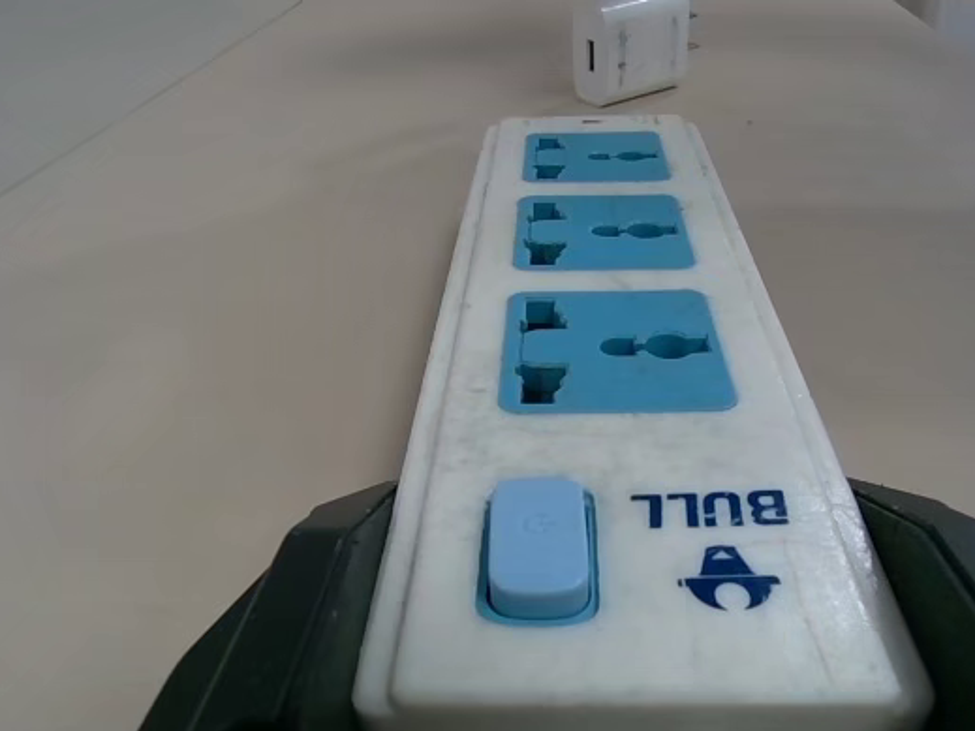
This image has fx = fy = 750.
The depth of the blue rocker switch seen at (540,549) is 3.1 inches.
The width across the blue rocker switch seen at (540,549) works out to 0.5 inches.
